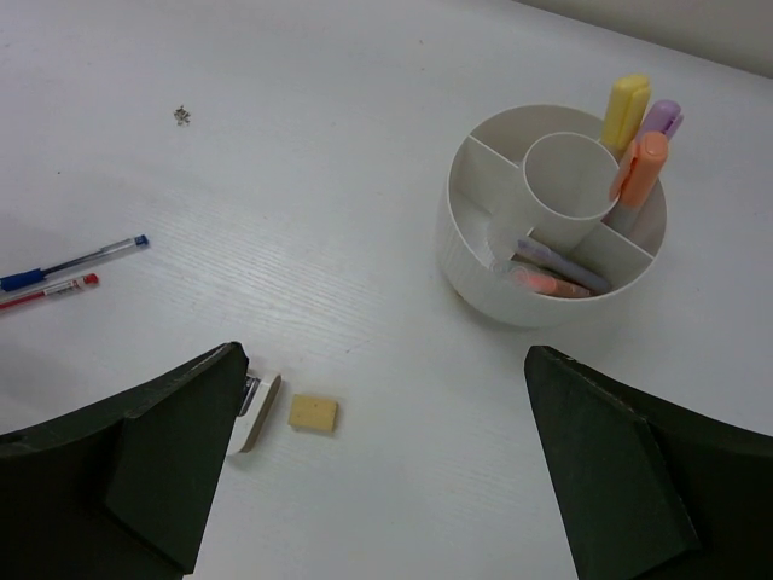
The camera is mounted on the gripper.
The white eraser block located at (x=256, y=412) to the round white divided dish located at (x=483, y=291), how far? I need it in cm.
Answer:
17.5 cm
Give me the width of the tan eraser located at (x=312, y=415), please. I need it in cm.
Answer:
3.4 cm
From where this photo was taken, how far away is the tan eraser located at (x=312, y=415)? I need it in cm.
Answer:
34.1 cm
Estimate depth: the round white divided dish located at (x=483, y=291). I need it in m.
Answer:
0.316 m
